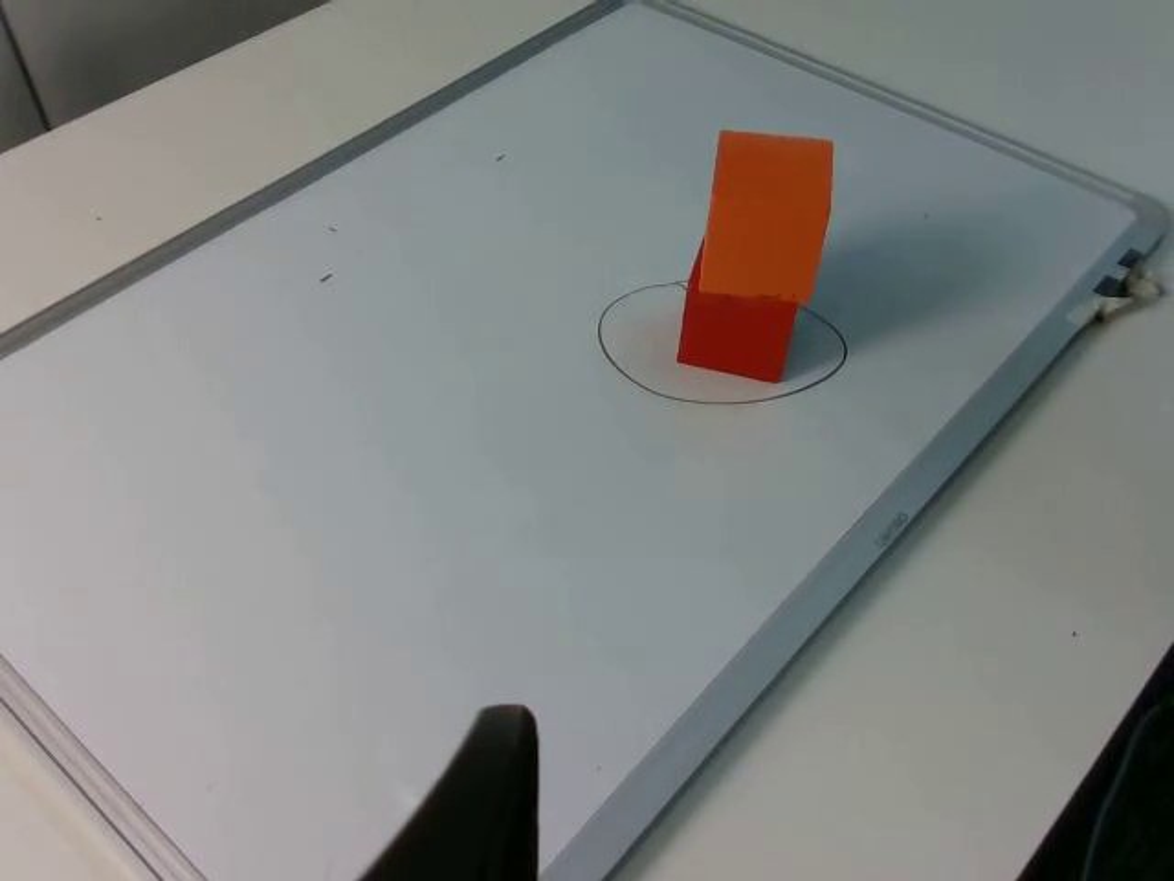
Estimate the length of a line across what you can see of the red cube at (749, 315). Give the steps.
Actual size ≈ 5.0 cm
Edge pixels: (684, 301), (793, 325)
Size in the image = √((793 - 684)² + (325 - 301)²) = 112 px
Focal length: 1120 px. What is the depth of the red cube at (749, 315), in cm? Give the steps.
Depth = focal length · actual size / size in the image = 1120 · 5.0 / 112 = 50.0 cm
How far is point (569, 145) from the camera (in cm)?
66.1
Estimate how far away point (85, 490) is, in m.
0.488
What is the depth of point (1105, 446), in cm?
51.1
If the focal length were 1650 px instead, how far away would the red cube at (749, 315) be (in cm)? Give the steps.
Depth = focal length · actual size / size in the image = 1650 · 5.0 / 112 = 73.7 cm
